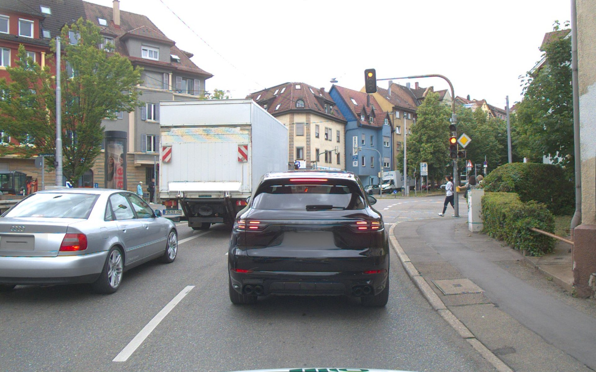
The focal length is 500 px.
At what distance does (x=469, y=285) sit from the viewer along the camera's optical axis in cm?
692

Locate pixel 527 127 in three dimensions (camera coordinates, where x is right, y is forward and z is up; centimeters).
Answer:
(816, 1823, 194)

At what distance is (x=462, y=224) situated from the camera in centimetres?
1497

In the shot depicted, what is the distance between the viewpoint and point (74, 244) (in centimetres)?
614

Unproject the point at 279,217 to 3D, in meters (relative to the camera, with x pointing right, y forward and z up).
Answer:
(-0.26, 5.65, -0.37)

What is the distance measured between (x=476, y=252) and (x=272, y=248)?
18.0ft

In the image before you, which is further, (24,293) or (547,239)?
(547,239)

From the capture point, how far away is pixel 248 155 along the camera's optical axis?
12988 millimetres

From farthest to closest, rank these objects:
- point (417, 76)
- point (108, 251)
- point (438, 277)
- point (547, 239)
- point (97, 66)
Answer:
point (97, 66) → point (417, 76) → point (547, 239) → point (438, 277) → point (108, 251)

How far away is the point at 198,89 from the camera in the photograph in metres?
57.9

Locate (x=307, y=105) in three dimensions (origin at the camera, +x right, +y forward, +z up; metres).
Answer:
(0.67, 69.55, 10.27)

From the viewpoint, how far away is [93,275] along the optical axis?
6258 millimetres

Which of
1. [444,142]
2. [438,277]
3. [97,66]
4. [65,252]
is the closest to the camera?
[65,252]

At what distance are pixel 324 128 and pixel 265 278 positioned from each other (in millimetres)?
68269

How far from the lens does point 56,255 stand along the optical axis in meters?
6.00

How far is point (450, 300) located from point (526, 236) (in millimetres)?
3238

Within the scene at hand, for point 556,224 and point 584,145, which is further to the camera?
point 556,224

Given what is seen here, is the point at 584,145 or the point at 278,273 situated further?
the point at 584,145

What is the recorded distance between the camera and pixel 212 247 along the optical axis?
1152 centimetres

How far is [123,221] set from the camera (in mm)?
7285

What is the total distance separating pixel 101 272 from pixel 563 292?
5904 mm

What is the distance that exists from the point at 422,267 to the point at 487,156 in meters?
65.0

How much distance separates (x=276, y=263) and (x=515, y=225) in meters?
5.69
